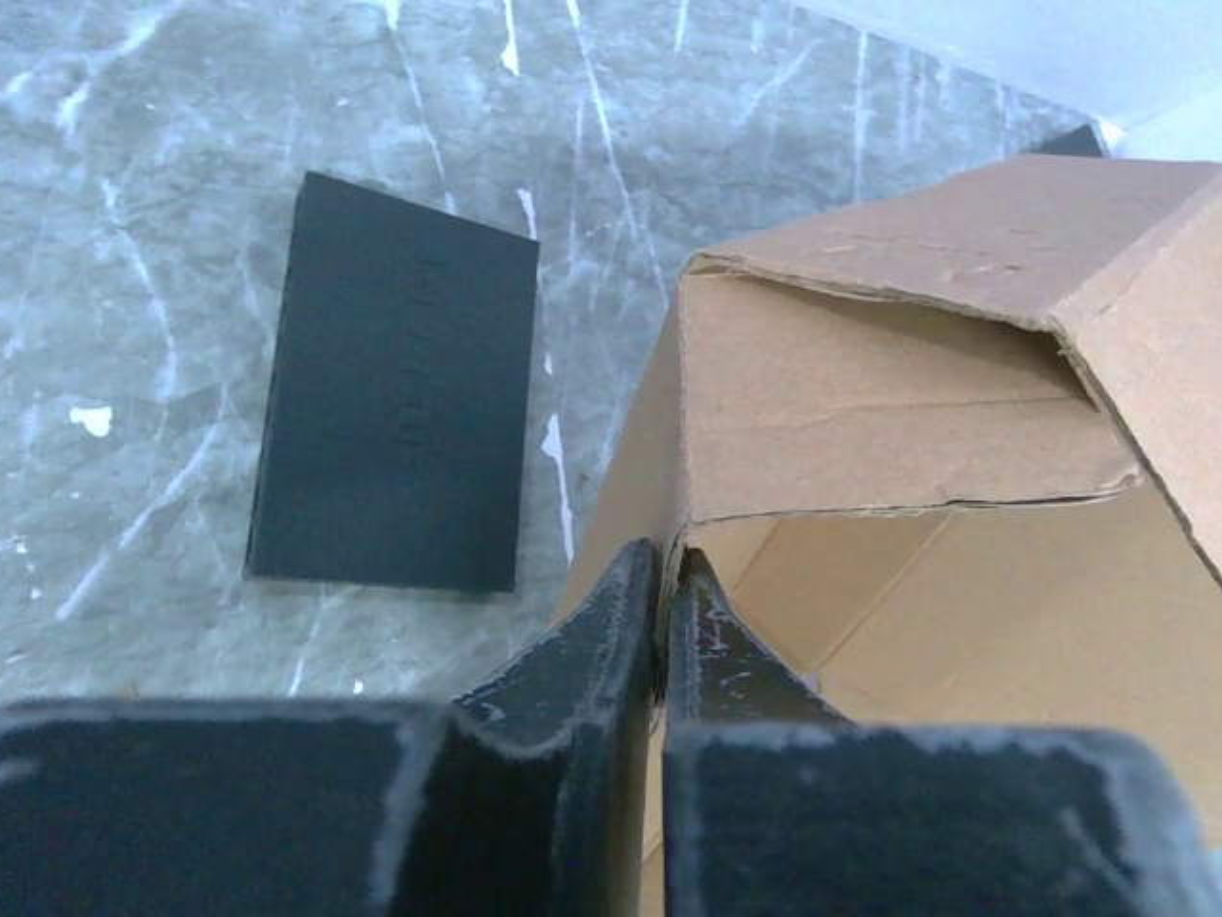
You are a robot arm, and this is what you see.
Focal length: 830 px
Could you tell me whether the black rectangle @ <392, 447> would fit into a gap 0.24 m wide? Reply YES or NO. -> YES
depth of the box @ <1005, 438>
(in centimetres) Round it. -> 14 cm.
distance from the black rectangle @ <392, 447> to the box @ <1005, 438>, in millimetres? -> It comes to 255 mm.
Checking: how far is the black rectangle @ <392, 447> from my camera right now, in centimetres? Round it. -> Close to 32 cm.
